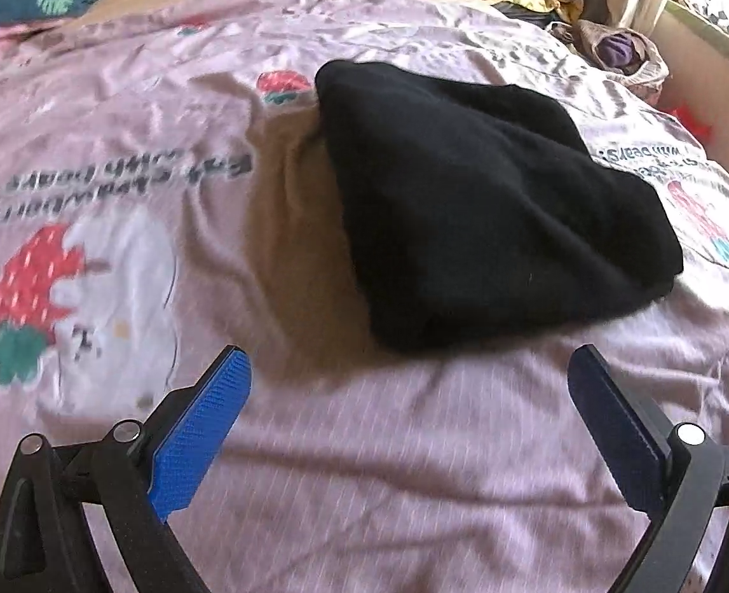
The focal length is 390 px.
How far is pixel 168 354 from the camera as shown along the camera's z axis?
0.17 metres

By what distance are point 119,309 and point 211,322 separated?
2.28 inches

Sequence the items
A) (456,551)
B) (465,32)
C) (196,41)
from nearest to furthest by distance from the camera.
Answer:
(456,551) → (196,41) → (465,32)

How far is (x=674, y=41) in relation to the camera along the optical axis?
102.5cm

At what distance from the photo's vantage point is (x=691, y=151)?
0.37 metres

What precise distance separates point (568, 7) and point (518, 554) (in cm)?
197.6

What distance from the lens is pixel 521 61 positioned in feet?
1.56

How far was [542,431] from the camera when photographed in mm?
162

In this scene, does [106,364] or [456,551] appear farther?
[106,364]

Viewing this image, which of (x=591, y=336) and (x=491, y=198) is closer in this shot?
(x=491, y=198)

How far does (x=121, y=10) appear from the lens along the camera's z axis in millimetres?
567

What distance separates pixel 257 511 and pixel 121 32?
0.59m

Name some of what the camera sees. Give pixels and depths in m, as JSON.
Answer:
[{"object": "black garment", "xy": [484, 207], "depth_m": 0.170}, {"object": "pink strawberry-print bedspread", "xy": [344, 475], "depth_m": 0.148}]

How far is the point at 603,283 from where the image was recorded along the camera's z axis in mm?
172

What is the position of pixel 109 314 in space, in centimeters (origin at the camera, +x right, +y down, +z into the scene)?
(-14.1, 1.5, 18.2)

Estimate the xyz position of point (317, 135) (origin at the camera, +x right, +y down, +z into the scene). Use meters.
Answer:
(-0.037, -0.119, 0.277)

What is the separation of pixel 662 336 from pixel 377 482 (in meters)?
0.20

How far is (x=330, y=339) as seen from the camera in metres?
0.18
